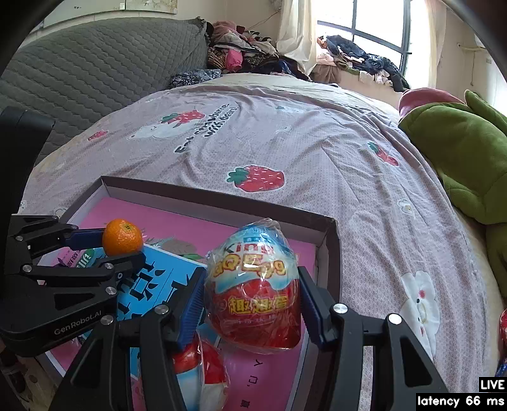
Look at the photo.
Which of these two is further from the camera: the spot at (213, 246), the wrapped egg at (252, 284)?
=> the spot at (213, 246)
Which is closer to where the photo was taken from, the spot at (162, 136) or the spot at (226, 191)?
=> the spot at (226, 191)
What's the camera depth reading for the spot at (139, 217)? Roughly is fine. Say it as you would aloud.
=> one hundred ninety-five millimetres
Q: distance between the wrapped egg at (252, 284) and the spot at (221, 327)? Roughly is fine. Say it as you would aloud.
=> twenty-seven millimetres
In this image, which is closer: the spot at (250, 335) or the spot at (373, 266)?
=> the spot at (250, 335)
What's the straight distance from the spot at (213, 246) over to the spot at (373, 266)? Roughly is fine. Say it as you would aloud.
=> one hundred fifty-four millimetres
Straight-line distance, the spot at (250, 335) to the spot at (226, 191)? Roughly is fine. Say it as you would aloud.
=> one hundred eighty-two millimetres
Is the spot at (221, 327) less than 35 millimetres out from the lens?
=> no
